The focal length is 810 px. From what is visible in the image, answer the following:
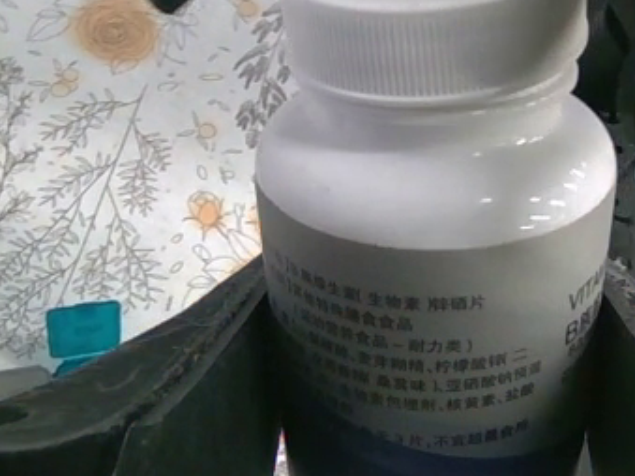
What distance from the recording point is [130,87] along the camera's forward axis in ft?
1.484

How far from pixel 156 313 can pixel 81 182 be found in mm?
78

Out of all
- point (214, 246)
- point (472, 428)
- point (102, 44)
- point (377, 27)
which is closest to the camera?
point (377, 27)

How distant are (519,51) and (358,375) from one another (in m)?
0.046

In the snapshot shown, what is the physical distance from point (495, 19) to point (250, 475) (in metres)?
0.072

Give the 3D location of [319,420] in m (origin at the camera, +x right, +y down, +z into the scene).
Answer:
(0.001, 0.025, 0.117)

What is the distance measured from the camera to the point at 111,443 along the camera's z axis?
7.2 cm

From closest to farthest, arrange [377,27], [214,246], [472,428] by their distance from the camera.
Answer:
[377,27] < [472,428] < [214,246]

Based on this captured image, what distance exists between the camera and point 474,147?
91 millimetres

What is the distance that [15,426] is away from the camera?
7.5cm

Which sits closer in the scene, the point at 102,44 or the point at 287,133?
the point at 287,133

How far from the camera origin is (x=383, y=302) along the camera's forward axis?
0.098m

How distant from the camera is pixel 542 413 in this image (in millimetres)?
109

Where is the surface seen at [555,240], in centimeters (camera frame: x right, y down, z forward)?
(2.9, 0.0, 9.4)

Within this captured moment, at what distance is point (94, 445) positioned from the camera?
69 millimetres

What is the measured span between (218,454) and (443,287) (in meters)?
0.034

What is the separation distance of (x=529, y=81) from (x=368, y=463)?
0.189ft

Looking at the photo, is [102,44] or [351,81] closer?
[351,81]

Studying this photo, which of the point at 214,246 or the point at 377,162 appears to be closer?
the point at 377,162

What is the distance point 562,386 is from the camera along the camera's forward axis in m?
0.109

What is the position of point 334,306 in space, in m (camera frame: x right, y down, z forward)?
(0.003, 0.008, 0.102)

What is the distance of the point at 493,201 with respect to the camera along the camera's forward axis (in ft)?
0.299

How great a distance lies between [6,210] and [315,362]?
1.104ft
